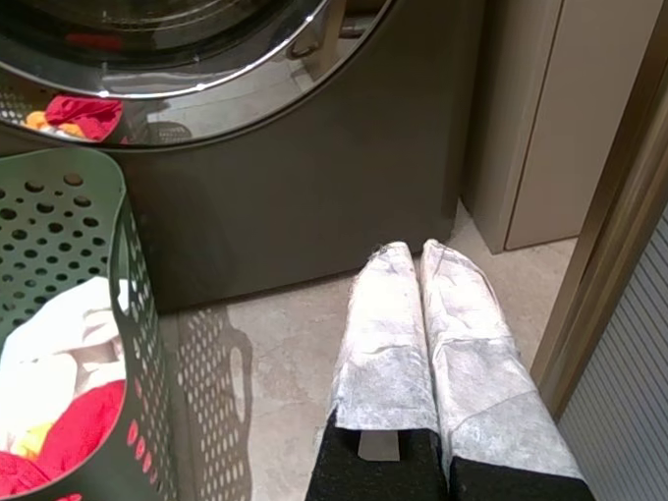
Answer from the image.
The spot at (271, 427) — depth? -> 74.7 cm, roughly.
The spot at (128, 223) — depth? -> 60.9 cm, roughly.
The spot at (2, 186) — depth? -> 65.8 cm, roughly.
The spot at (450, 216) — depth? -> 88.1 cm, roughly.
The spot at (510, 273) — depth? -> 88.8 cm, roughly.
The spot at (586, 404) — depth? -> 54.7 cm, roughly.
